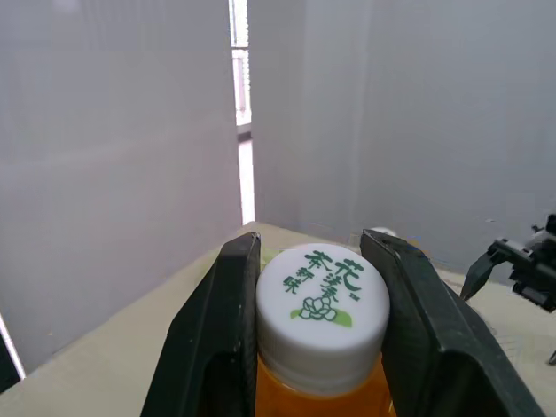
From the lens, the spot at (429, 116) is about 0.829 meters away.
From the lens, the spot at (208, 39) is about 0.800 meters away.
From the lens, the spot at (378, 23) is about 0.800 meters away.
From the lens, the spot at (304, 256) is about 0.088 meters away.
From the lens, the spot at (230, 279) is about 0.072 meters away.
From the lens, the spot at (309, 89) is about 0.883 meters away.
